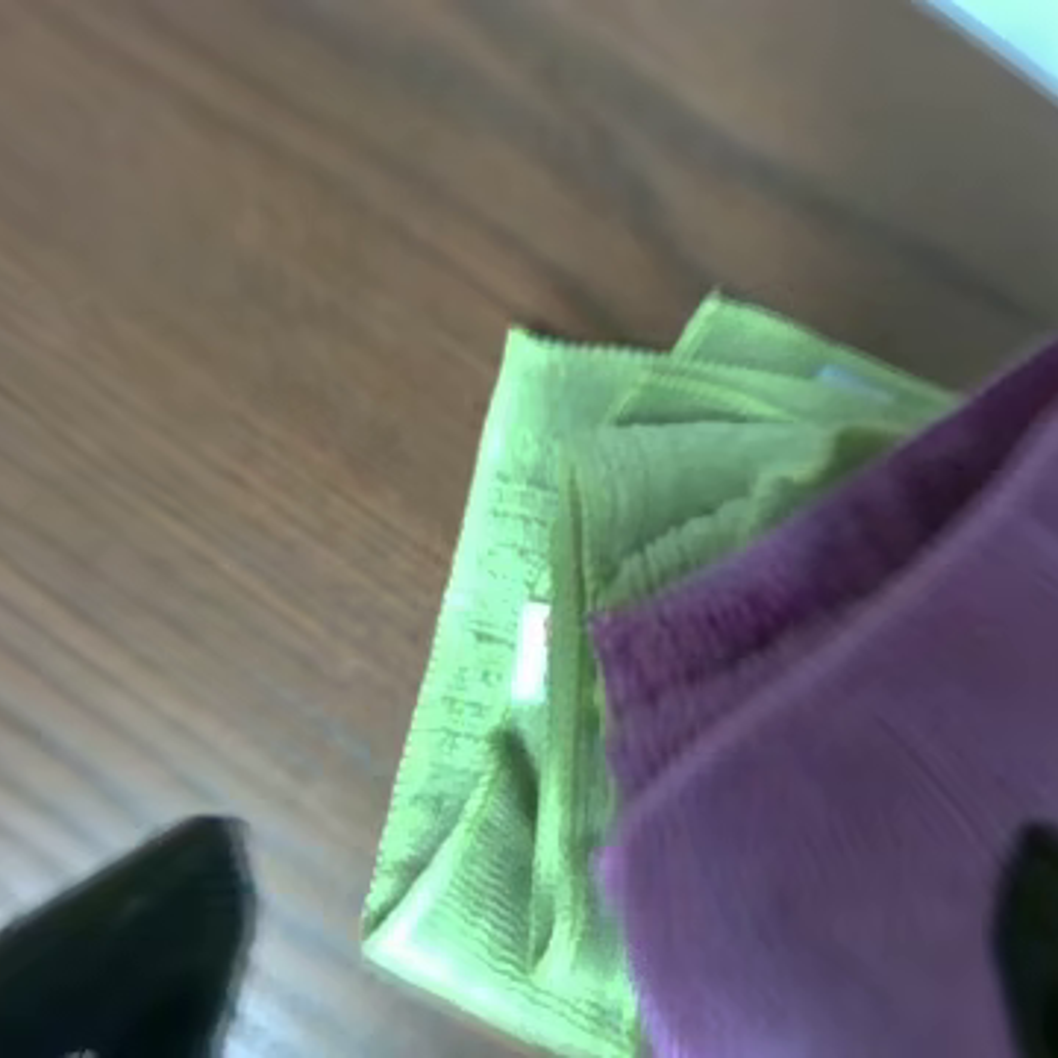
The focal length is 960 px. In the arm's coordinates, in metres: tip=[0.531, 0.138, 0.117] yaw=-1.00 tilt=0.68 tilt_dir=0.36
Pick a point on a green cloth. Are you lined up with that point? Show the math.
Green cloth: at (653, 454)
Where the gripper would land if lowered straight down: (521, 799)
Offset right in the picture ≈ 0.024 m
Offset up in the picture ≈ 0.068 m
Picture right, in the arm's axes = (cos(yaw), sin(yaw)) = (cos(-1.00), sin(-1.00)) = (0.540, -0.841)
Picture up, in the arm's axes = (-sin(yaw), cos(yaw)) = (0.841, 0.540)
Move = offset right · picture right + offset up · picture up = 0.024 · (0.540, -0.841) + 0.068 · (0.841, 0.540) = (0.070, 0.017) m
Goal = tip + move = (0.531, 0.138) + (0.070, 0.017) = (0.601, 0.155) m
Distance to move = √(0.070² + 0.017²) = 0.072 m
Lined up (within 0.02 m)? 0.072 ≥ 0.02, so no
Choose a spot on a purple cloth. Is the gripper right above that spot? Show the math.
Purple cloth: at (1053, 633)
Where the gripper would land if lowered straight down: (521, 799)
Offset right in the picture ≈ 0.083 m
Offset up in the picture ≈ 0.030 m
Picture right, in the arm's axes = (cos(yaw), sin(yaw)) = (cos(-1.00), sin(-1.00)) = (0.540, -0.841)
Picture up, in the arm's axes = (-sin(yaw), cos(yaw)) = (0.841, 0.540)
Move = offset right · picture right + offset up · picture up = 0.083 · (0.540, -0.841) + 0.030 · (0.841, 0.540) = (0.070, -0.054) m
Goal = tip + move = (0.531, 0.138) + (0.070, -0.054) = (0.601, 0.084) m
Distance to move = √(0.070² + (-0.054)²) = 0.088 m
Lined up (within 0.02 m)? 0.088 ≥ 0.02, so no
